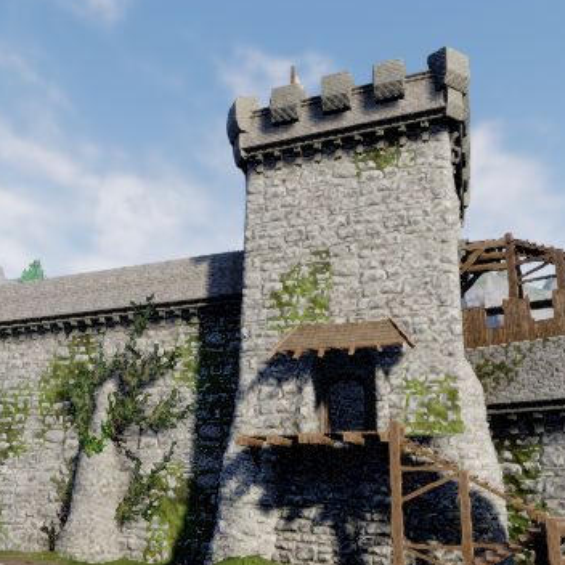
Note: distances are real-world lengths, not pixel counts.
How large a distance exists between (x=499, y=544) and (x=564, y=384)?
7326 millimetres

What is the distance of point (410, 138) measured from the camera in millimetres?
24642

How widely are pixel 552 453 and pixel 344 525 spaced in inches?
348

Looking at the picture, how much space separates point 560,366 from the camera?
19839 mm

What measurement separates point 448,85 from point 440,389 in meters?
13.5

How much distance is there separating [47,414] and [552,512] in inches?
1055

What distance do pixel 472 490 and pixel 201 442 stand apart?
1376 centimetres

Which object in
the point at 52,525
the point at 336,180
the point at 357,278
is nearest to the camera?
the point at 357,278

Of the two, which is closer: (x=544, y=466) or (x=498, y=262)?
(x=544, y=466)

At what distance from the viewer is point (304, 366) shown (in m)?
22.1

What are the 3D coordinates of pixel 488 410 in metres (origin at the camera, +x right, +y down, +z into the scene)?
(8.79, 5.46, 20.90)

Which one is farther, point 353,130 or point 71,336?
point 71,336

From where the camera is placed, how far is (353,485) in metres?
19.9

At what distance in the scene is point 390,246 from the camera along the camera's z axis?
2291 centimetres

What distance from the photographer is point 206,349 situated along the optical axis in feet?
90.8

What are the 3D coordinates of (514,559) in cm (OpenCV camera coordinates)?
(926, 1100, 1857)

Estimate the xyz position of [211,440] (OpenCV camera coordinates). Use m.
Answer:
(-3.65, 8.18, 25.55)

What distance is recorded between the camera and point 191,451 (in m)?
25.7

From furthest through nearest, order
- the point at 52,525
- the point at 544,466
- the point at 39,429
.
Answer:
the point at 39,429 > the point at 52,525 > the point at 544,466

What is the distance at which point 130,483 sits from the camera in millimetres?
25914

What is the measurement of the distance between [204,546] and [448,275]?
56.1 feet

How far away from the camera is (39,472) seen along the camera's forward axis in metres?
28.4
